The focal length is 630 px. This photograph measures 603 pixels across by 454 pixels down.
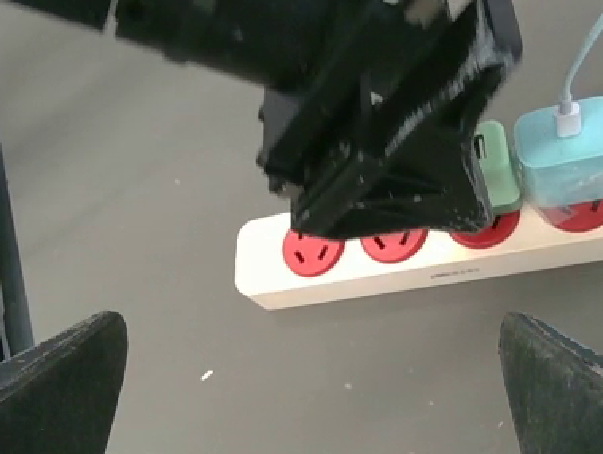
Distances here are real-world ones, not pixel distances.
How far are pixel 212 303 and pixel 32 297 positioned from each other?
16.0cm

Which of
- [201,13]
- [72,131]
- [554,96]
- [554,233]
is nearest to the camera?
[201,13]

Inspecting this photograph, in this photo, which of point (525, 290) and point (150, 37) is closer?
point (150, 37)

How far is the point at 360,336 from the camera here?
335 mm

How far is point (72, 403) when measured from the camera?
118 mm

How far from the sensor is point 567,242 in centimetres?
27.9

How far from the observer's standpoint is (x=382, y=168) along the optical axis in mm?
187

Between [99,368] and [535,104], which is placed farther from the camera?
[535,104]

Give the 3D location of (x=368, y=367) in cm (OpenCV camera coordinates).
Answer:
(3.5, 7.4, 32.6)

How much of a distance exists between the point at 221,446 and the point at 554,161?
0.230 meters

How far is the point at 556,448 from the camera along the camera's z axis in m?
0.112

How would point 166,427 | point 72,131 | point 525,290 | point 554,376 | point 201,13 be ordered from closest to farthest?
1. point 554,376
2. point 201,13
3. point 525,290
4. point 166,427
5. point 72,131

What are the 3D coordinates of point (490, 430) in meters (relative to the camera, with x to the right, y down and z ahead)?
(0.089, 0.096, 0.287)

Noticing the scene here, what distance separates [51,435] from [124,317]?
314mm

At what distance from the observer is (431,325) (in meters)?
0.320

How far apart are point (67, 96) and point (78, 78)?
1.8 centimetres

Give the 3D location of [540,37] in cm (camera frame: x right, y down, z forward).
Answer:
(13.9, -11.0, 35.9)

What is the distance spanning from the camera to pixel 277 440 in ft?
1.089

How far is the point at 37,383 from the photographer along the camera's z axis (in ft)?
0.343

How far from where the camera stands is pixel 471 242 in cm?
29.5

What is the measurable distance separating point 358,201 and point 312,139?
25mm

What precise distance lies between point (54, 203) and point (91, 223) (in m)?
0.049

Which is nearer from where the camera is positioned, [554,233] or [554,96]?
[554,233]
